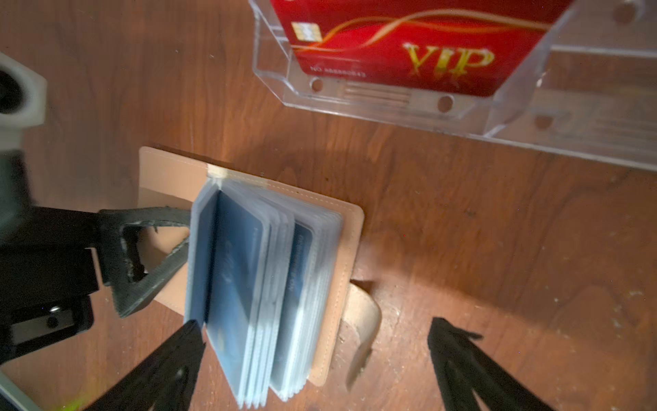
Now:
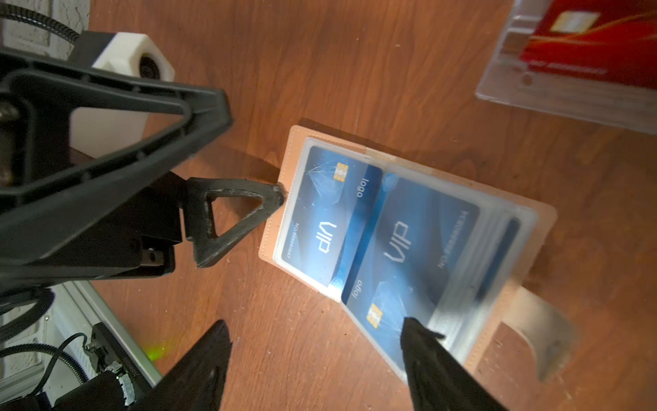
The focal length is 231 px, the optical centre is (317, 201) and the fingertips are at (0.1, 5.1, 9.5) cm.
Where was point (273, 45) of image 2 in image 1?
[102, 60]
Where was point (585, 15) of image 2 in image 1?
[309, 25]
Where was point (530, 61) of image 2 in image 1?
[310, 68]
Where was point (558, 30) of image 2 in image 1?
[304, 39]
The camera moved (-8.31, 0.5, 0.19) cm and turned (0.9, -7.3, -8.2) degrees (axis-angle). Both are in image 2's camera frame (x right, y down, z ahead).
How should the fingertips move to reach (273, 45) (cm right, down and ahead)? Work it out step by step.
In image 1: (102, 60)
Lens distortion: small
Corrected for the turn = (102, 60) rotated by (-0.9, 7.3, 8.2) degrees = (172, 54)
Parallax in x = 172 - 273 = -101 px
Pixels from centre = 172 - 317 = -145 px
Depth = (focal length × move right - pixels from centre × move ahead) / parallax = (231 × (-8.31) - (-145) × 0.19) / (-101) = (-1919.61 - (-27.55)) / (-101) = -1892.06 / (-101) = 18.7 cm
Right of the camera ≈ -3.5 cm
Down from the camera ≈ -11.8 cm
From the fingertips = (right, down, depth) - fingertips = (-3.5, -11.8, 18.7) - (0.1, 5.1, 9.5) = (-3.6, -16.9, 9.2) cm
Between the fingers? no
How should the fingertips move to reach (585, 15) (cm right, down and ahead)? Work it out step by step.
In image 1: (309, 25)
Lens distortion: small
Corrected for the turn = (309, 25) rotated by (-0.9, 7.3, 8.2) degrees = (363, 32)
Parallax in x = 363 - 585 = -222 px
Pixels from centre = 363 - 317 = 46 px
Depth = (focal length × move right - pixels from centre × move ahead) / parallax = (231 × (-8.31) - 46 × 0.19) / (-222) = (-1919.61 - 8.74) / (-222) = -1928.35 / (-222) = 8.7 cm
Right of the camera ≈ 10.2 cm
Down from the camera ≈ -6.5 cm
From the fingertips = (right, down, depth) - fingertips = (10.2, -6.5, 8.7) - (0.1, 5.1, 9.5) = (10.1, -11.6, -0.8) cm
Between the fingers? no
